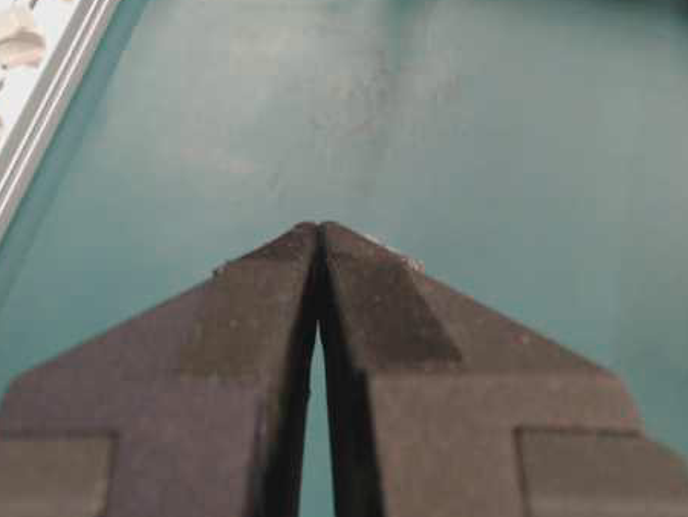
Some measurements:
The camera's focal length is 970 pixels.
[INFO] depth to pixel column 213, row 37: 32.5 cm.
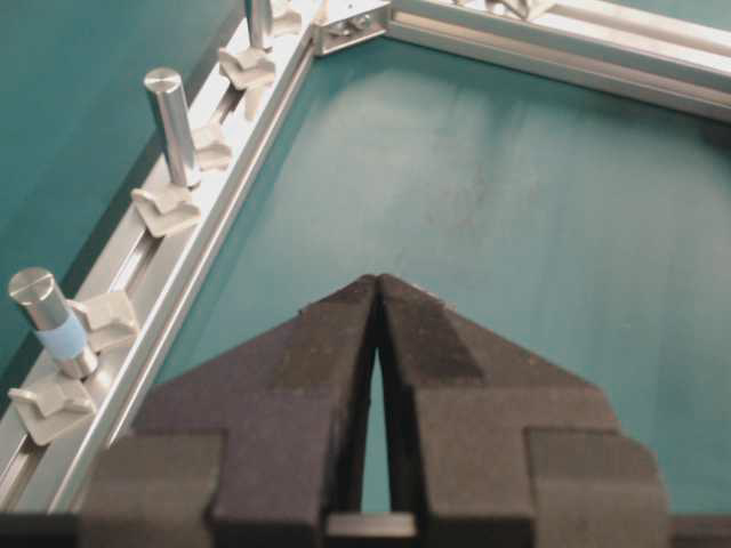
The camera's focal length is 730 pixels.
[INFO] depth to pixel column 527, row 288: 29.5 cm.
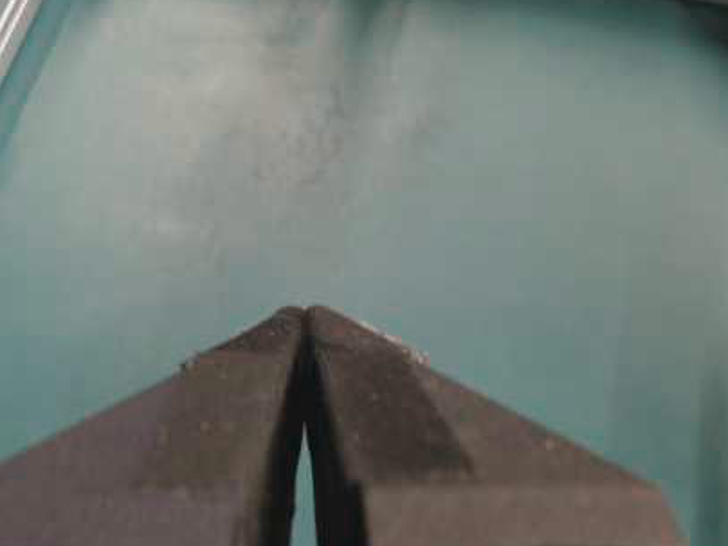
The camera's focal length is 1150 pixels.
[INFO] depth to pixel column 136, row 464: 8.7 cm.
